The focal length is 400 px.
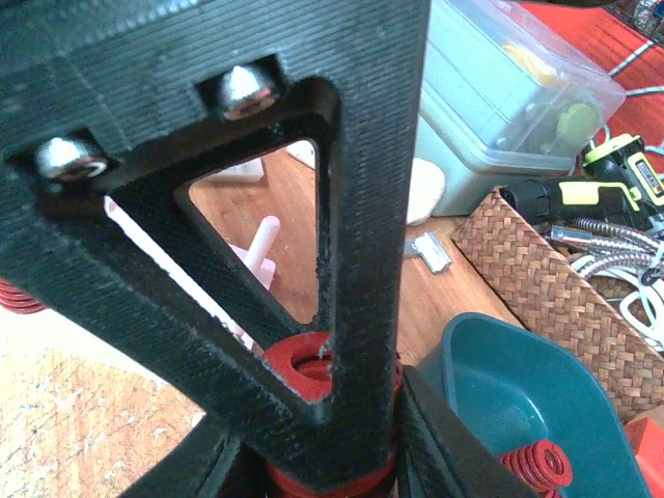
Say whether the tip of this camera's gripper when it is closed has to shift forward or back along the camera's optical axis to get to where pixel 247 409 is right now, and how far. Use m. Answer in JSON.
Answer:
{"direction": "back", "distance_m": 0.037}

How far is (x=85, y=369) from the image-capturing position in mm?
241

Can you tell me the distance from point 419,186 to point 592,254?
0.658ft

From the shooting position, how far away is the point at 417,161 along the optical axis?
473 millimetres

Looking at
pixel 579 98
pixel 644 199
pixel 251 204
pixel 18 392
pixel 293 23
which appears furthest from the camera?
pixel 644 199

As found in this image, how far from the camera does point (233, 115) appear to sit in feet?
0.14

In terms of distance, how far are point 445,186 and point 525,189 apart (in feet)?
0.28

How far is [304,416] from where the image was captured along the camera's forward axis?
6.3 centimetres

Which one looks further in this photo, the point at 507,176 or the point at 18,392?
the point at 507,176

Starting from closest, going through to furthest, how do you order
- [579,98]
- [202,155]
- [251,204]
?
1. [202,155]
2. [251,204]
3. [579,98]

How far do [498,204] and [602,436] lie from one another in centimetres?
23.8

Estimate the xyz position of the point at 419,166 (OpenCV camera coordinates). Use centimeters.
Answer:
(10.5, -9.3, 46.6)

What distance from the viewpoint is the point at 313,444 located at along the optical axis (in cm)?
6.3

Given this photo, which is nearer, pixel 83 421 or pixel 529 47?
pixel 83 421

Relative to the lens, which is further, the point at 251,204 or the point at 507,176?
the point at 507,176

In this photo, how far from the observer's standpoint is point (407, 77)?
45 millimetres

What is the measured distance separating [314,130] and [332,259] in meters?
0.05

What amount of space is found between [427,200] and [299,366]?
40.2 centimetres

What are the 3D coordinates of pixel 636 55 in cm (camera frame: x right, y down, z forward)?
(39.7, -24.7, 51.4)

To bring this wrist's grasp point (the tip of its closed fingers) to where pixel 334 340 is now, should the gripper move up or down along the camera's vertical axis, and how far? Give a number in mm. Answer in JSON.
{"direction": "up", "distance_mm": 19}

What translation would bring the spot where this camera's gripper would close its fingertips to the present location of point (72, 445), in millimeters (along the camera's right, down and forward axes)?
(-139, 74, 119)

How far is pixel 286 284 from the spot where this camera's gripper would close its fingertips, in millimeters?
256

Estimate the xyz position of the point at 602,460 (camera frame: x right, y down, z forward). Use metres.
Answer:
(0.213, 0.166, 0.311)

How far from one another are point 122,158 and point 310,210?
1.272 ft

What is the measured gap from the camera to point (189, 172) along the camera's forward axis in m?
0.09

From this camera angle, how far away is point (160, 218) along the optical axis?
0.09m

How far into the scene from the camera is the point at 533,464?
0.903ft
